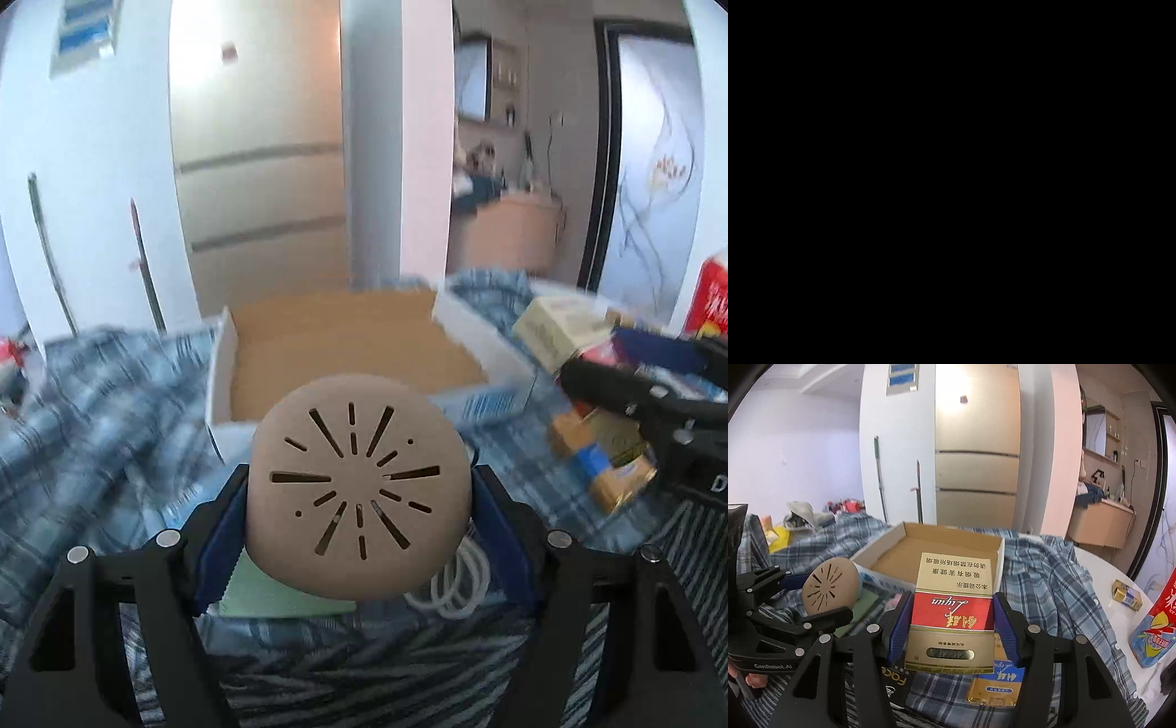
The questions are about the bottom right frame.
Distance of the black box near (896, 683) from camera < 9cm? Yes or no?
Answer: No.
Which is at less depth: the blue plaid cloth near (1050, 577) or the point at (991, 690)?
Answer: The point at (991, 690).
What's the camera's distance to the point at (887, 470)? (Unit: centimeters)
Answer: About 150.1cm.
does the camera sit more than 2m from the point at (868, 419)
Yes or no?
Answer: No.
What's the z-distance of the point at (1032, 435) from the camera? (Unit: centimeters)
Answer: About 117.5cm.
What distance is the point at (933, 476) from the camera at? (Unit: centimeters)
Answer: About 149.7cm.
